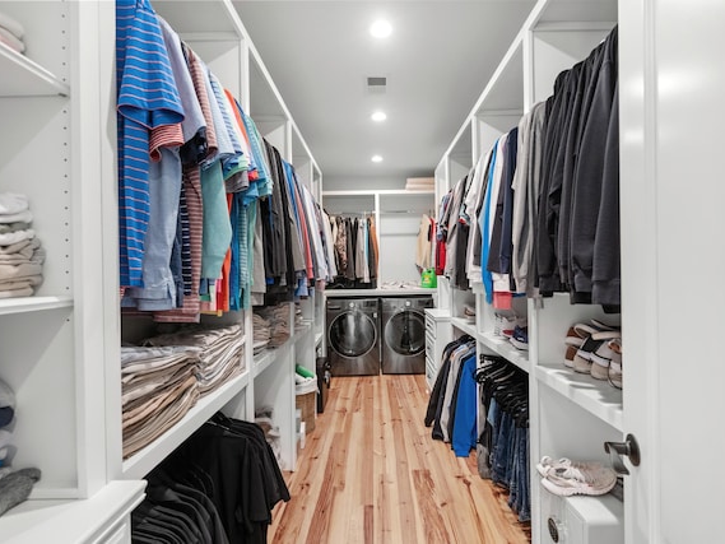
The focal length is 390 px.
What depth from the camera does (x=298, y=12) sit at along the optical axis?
2095 millimetres

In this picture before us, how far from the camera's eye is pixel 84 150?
75 centimetres

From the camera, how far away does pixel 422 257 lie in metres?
5.06

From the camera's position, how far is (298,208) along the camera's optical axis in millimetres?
2150

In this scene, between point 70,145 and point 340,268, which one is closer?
point 70,145

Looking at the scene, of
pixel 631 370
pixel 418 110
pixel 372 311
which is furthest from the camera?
pixel 372 311

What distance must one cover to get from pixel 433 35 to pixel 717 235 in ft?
6.95

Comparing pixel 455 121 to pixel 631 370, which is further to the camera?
pixel 455 121

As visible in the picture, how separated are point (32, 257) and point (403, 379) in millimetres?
4141

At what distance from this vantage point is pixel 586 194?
0.99 m

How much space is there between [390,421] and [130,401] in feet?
8.53

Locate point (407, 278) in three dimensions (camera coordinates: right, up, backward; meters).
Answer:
(0.64, -0.09, -5.55)

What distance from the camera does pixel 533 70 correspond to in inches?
60.5

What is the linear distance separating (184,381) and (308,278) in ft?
3.75

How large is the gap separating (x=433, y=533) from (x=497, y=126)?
221cm

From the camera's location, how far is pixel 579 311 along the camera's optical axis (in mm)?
1513

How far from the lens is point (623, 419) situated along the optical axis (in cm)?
91

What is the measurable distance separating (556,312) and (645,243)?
778mm

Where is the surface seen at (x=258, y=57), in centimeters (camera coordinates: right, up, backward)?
(-48, 98, -183)

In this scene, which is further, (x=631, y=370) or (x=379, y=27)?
(x=379, y=27)

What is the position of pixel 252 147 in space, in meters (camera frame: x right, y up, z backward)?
(-0.40, 0.46, -1.47)

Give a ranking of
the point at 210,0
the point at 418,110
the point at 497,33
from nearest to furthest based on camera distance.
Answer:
the point at 210,0 → the point at 497,33 → the point at 418,110

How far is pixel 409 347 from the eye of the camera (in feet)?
15.5
